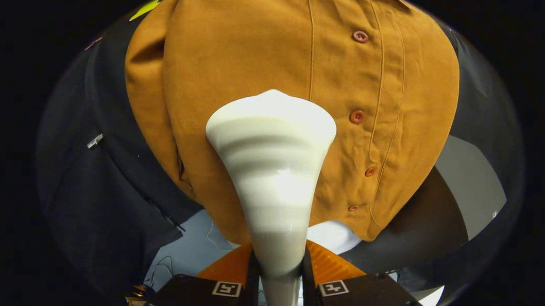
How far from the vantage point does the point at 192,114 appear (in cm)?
14.0

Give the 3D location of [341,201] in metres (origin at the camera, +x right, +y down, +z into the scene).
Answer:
(0.083, 0.067, 0.184)

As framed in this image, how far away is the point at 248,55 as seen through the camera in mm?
114

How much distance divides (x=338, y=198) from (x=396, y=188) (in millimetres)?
90

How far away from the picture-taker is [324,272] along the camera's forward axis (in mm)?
72

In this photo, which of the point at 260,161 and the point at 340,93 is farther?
the point at 340,93

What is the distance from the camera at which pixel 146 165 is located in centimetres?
69.5

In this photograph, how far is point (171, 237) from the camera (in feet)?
2.789

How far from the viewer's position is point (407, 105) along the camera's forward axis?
0.425 feet

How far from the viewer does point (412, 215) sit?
0.611 ft

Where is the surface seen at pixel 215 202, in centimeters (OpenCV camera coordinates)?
(-7.2, 6.9, 19.4)

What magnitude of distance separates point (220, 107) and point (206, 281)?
144 millimetres

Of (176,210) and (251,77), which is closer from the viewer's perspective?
(251,77)

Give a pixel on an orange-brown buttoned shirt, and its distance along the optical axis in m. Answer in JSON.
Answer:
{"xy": [236, 66], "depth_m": 0.120}

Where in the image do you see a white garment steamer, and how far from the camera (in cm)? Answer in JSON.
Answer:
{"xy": [273, 184], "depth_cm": 9.9}

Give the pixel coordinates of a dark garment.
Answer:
(97, 184)

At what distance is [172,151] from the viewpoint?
0.185 m

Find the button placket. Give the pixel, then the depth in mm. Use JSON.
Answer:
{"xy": [360, 116], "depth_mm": 141}

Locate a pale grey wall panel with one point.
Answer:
[473, 184]

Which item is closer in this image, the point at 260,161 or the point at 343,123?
the point at 260,161

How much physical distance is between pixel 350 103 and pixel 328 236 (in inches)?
8.90

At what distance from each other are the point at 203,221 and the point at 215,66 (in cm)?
112.7
